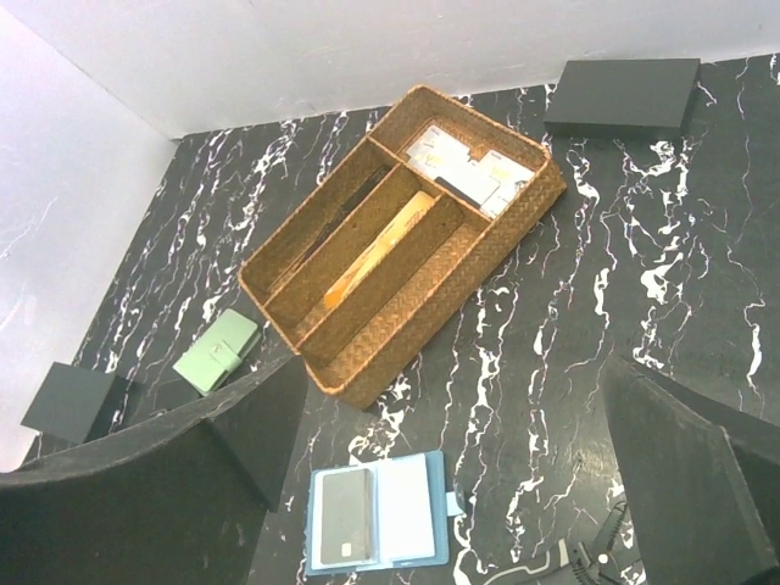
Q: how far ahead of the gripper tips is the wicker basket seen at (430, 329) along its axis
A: 0.265 m.
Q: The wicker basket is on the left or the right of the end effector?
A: Left.
